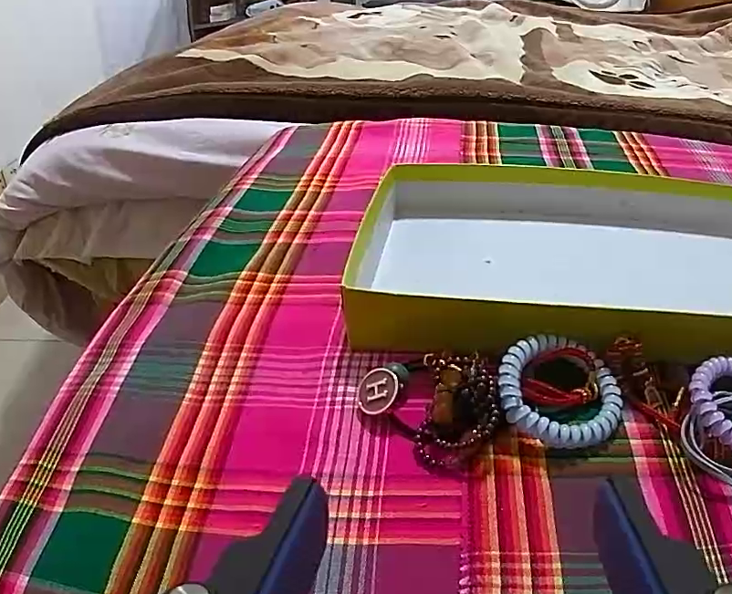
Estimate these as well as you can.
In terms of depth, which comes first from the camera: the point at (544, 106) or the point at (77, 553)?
the point at (77, 553)

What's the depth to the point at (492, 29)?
126.5 centimetres

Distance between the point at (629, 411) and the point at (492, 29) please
128.5 centimetres

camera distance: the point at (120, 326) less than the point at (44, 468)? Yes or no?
no

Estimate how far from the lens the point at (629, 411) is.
21.8 centimetres

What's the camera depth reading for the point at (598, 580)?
15.7 centimetres

